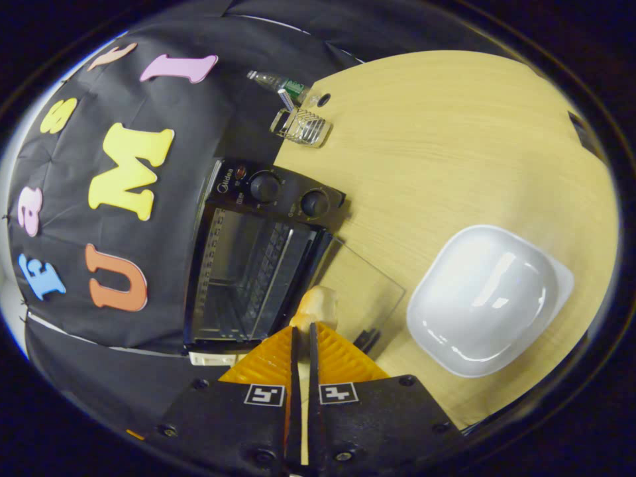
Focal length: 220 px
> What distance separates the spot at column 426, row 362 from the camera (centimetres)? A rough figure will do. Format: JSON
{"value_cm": 17}
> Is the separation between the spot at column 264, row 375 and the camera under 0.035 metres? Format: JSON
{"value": false}
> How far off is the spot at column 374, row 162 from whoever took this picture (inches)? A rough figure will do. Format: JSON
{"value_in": 11}
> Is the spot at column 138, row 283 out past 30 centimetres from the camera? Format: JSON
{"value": true}
